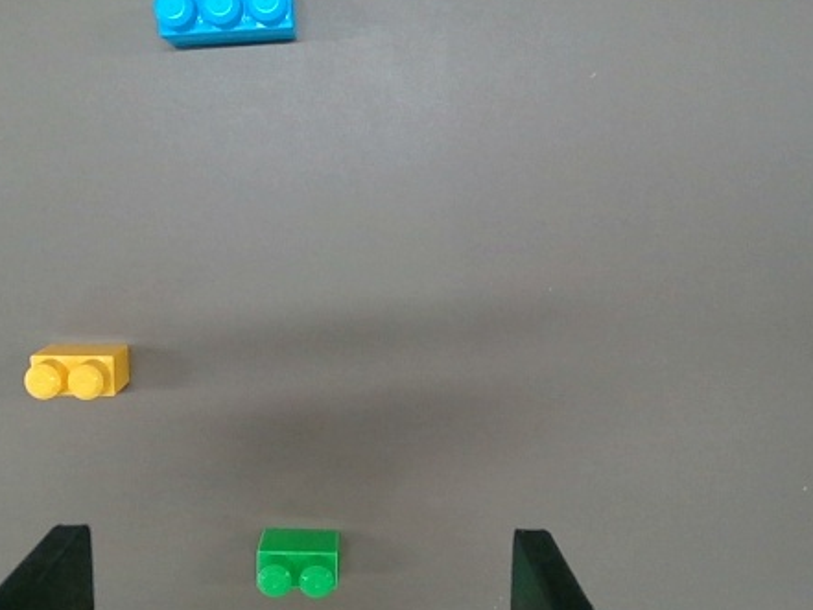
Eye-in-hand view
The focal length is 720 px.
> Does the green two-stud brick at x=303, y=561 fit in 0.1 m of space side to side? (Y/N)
Y.
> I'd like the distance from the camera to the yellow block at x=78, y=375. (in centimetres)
52.1
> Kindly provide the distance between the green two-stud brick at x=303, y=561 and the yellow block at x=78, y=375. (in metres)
0.222
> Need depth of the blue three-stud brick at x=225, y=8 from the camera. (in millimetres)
487
